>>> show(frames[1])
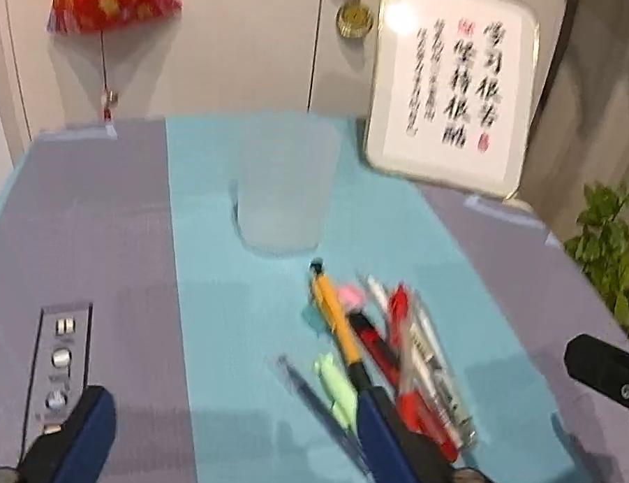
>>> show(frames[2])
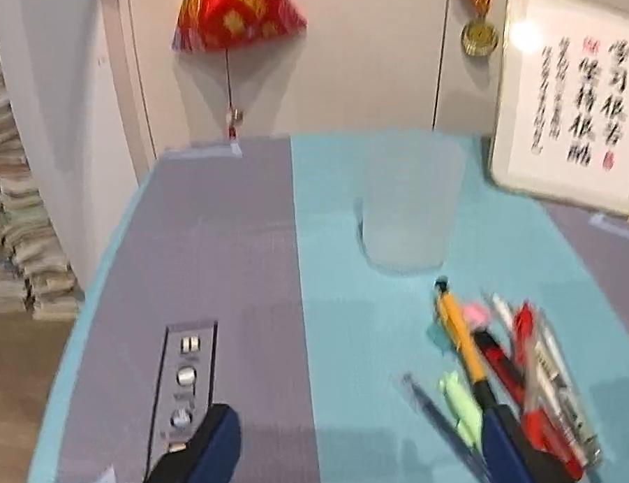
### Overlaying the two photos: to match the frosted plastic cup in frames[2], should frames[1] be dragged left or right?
Right

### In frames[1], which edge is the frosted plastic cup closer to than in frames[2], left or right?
Left

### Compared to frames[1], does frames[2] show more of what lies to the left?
Yes

